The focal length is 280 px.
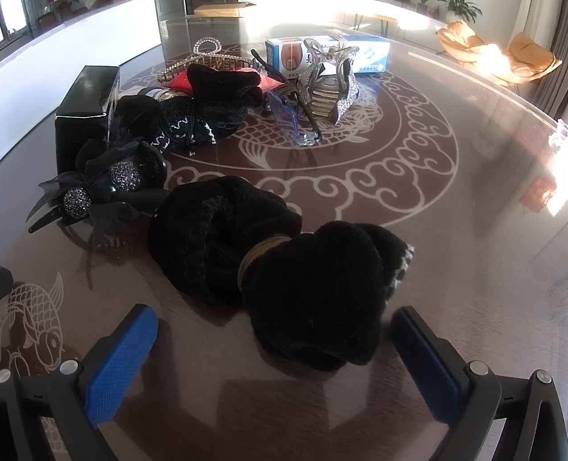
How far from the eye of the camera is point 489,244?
0.436 feet

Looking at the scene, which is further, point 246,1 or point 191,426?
point 246,1

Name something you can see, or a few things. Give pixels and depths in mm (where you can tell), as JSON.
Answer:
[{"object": "table", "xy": [469, 199], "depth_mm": 154}, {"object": "black fuzzy hair tie", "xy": [312, 293]}]

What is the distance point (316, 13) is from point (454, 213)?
9.407 feet

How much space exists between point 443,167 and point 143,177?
194 millimetres

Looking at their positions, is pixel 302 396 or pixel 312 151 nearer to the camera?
pixel 302 396

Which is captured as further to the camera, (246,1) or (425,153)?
(246,1)

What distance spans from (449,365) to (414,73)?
35.0 centimetres

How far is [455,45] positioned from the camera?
121.2 cm

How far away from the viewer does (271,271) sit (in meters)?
0.082

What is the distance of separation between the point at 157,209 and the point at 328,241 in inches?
3.12

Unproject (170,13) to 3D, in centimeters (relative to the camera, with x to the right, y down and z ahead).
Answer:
(-165.0, -323.1, 285.4)

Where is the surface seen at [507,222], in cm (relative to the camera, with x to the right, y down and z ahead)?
(15.6, -0.5, 14.4)

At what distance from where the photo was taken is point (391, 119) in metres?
0.203

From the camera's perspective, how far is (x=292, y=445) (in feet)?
0.256

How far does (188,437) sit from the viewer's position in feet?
0.252

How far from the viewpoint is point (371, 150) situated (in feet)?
0.573

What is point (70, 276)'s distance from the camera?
11.1cm
